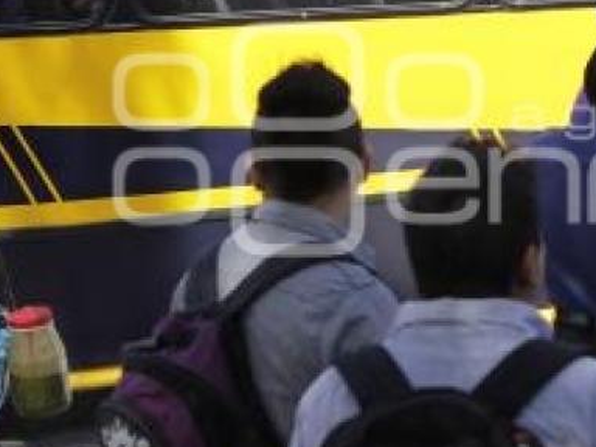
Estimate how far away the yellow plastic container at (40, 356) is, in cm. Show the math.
Edge pixels: (38, 304), (40, 420)
True size ≈ 35.0 cm
Size in the image = √((40 − 38)² + (420 − 304)²) = 116 px
Focal length ≈ 1690 px
Distance = focal length × true size / size in the image = 1690 × 35.0 / 116 = 509.9 cm
